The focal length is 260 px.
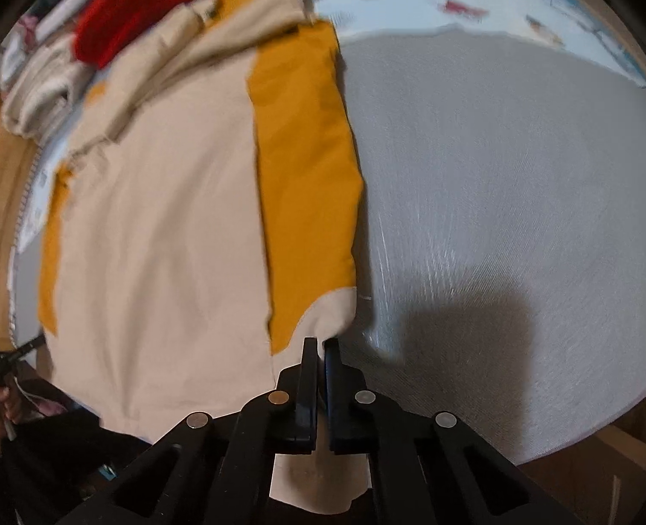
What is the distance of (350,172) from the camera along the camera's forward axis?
152 millimetres

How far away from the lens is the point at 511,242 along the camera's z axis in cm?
13.2

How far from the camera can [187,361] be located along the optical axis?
0.17 meters

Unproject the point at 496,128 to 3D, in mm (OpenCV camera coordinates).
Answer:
(129, -102, 146)

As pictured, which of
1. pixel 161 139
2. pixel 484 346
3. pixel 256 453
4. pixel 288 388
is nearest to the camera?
pixel 256 453

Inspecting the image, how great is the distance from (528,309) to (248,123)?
242mm

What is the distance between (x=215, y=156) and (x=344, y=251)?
14.0 cm

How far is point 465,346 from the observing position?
12.9 cm

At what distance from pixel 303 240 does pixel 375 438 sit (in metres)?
0.11

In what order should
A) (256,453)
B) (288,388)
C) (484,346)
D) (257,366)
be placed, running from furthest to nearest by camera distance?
(257,366) → (484,346) → (288,388) → (256,453)

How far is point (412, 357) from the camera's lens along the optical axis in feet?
0.45

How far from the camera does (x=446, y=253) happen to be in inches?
5.62

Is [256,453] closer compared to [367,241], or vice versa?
[256,453]

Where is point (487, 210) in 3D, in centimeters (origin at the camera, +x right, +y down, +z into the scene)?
(10.3, -3.4, 14.0)

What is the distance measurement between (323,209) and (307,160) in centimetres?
3.9

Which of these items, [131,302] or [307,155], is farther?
[131,302]

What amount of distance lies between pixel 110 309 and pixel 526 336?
344mm

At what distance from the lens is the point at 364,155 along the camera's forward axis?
0.550ft

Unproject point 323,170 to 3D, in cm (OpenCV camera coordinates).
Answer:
(0.1, -5.5, 15.3)

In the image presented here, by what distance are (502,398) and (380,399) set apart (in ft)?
0.36

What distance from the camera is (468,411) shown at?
12.1 cm

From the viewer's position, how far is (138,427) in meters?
0.17

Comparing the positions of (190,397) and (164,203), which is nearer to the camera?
(190,397)
